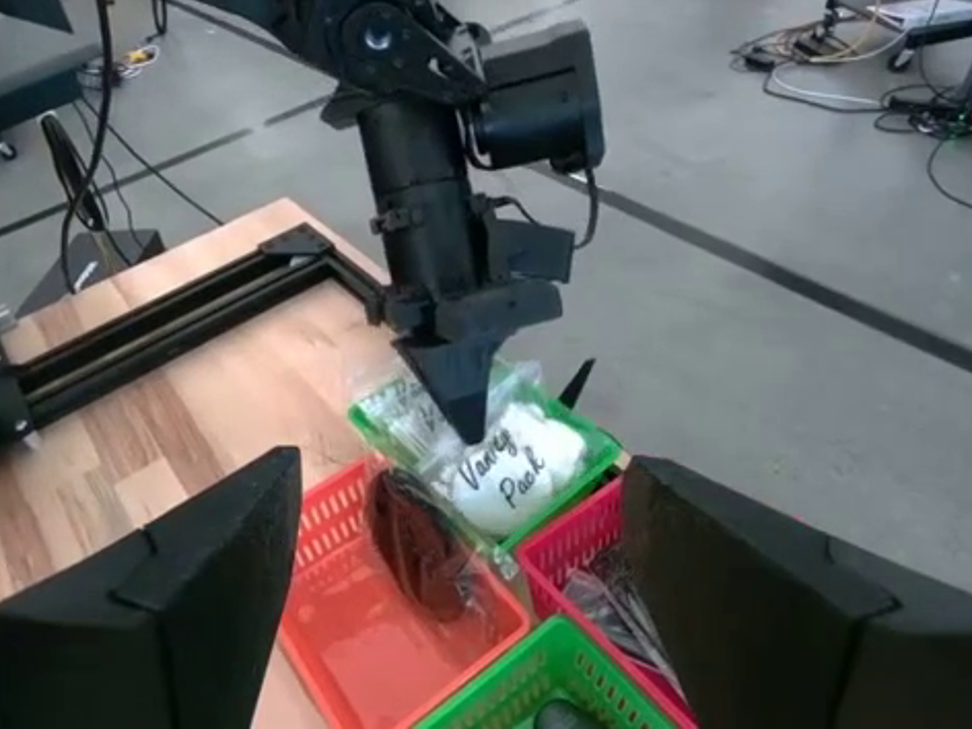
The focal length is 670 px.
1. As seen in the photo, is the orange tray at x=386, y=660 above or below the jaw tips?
In the photo, the orange tray at x=386, y=660 is below the jaw tips.
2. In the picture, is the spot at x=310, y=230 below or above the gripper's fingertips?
In the picture, the spot at x=310, y=230 is above the gripper's fingertips.
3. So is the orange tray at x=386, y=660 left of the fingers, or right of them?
Left, as far as I can tell.
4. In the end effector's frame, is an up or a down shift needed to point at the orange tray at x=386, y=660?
You'd move down.
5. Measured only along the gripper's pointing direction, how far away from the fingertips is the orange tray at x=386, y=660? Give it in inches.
8.4 in forward.
